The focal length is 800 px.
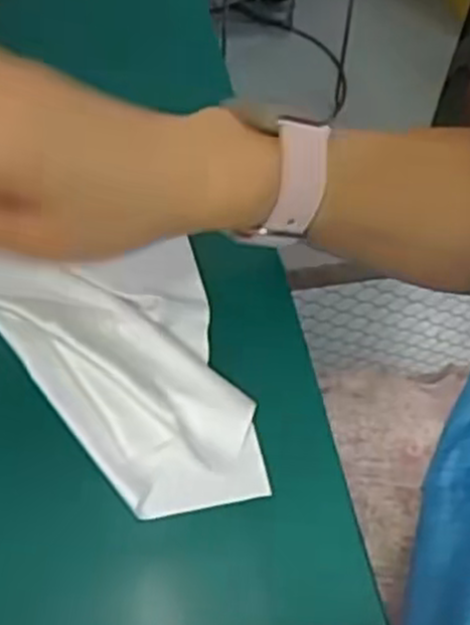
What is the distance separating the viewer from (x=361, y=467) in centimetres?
46.8

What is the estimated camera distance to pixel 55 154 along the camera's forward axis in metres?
0.27

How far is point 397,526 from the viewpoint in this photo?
0.45 m

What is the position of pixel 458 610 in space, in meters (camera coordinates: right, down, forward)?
(0.109, 0.145, 0.395)

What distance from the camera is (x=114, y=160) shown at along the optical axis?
0.28m

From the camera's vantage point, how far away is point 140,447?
1.050 ft

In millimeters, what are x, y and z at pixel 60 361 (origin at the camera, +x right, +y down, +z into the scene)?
(-71, 20, 333)

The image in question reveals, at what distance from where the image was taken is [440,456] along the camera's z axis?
462 mm

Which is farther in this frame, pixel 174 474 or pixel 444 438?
pixel 444 438

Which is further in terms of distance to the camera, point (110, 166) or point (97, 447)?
point (97, 447)

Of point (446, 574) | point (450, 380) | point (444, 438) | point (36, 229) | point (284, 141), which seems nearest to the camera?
point (36, 229)

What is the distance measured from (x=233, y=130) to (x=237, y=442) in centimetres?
12.4

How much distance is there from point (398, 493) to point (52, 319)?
0.23 meters

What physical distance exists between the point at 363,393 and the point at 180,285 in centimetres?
19.5

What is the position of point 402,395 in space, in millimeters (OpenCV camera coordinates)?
(107, 53, 513)

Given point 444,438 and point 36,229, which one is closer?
point 36,229

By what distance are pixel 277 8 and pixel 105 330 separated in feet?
4.47

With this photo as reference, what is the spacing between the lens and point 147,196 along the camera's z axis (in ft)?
0.95

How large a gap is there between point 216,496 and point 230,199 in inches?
4.57

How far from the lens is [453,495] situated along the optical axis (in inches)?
17.21

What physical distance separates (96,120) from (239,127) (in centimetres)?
5.6

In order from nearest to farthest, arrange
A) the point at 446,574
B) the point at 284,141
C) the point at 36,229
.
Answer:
the point at 36,229
the point at 284,141
the point at 446,574

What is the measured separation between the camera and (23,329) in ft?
1.11
